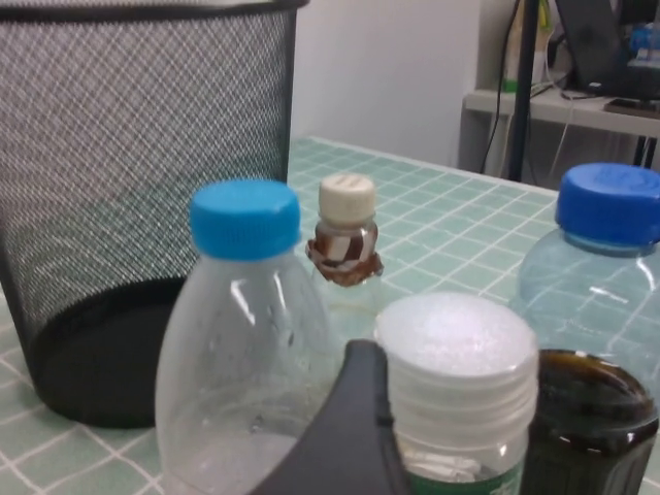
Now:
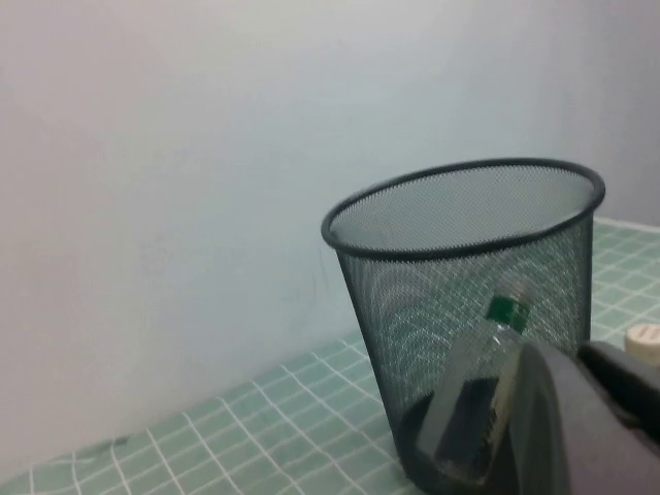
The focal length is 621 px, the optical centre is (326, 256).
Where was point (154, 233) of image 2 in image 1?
out of view
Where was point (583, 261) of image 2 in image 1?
[279, 93]
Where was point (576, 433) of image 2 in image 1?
on the gripper
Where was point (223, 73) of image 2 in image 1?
out of view
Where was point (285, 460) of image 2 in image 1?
out of view
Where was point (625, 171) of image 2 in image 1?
[345, 99]
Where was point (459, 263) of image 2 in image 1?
[100, 49]
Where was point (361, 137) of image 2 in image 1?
out of view
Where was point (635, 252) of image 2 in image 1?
[347, 168]
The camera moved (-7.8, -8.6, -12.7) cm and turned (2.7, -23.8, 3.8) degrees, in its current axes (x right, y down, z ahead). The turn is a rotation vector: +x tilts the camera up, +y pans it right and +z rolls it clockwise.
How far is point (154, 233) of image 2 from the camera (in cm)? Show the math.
In image 1: out of view, so can't triangulate
Estimated depth ≈ 72.1 cm
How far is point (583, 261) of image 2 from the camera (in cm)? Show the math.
In image 1: (279, 93)
Lens distortion: small
Corrected for the turn = (279, 93) rotated by (-2.7, 23.8, -3.8) degrees = (534, 111)
Disparity in y = 111 − 261 = -150 px
Pixels from centre = 111 − 256 = -145 px
Depth = (focal length × move down − pixels from centre × move ahead) / disparity = (621 × (-8.6) − (-145) × (-12.7)) / (-150) = (-5340.6 − 1841.5) / (-150) = -7182.1 / (-150) = 47.9 cm
